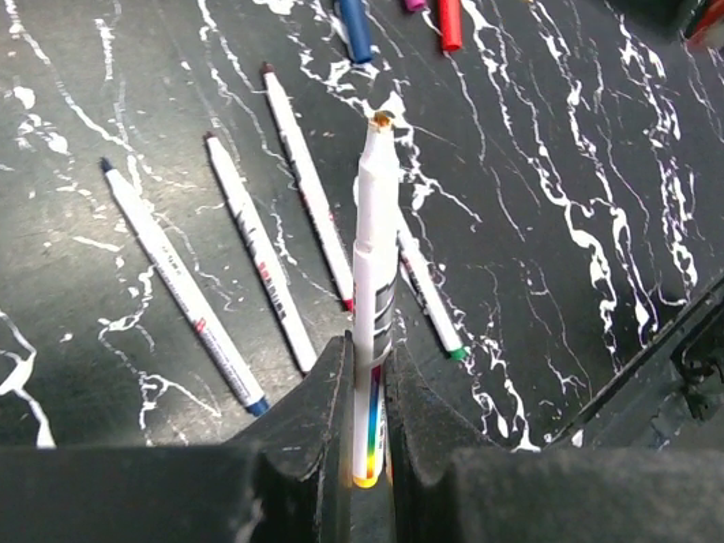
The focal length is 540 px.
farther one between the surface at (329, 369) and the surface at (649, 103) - The surface at (649, 103).
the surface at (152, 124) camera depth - 25cm.
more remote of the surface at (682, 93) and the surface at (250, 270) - The surface at (682, 93).
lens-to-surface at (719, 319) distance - 45cm.
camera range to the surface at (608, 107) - 41cm.
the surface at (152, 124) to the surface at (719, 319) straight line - 47cm.
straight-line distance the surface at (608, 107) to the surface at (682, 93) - 11cm.
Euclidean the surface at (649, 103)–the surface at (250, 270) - 37cm.
